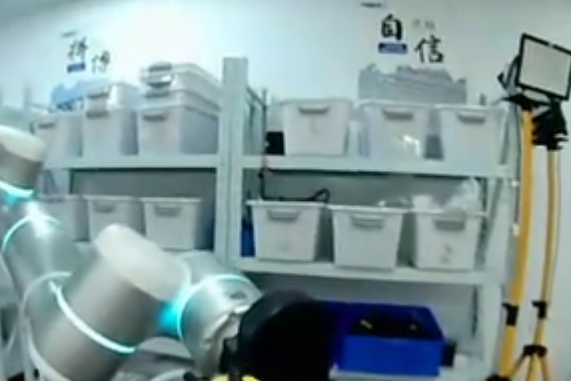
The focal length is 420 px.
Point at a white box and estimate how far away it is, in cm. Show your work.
Pixel: (364, 232)
Endpoints: (334, 234), (398, 239)
Apparent size = √((398 - 334)² + (239 - 234)²) = 64 px
Real size ≈ 24.3 cm
Distance from the camera = focal length × real size / apparent size = 420 × 24.3 / 64 = 159.5 cm
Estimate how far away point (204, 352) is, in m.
0.37
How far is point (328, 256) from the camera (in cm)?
170.9
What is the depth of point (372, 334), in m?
1.75
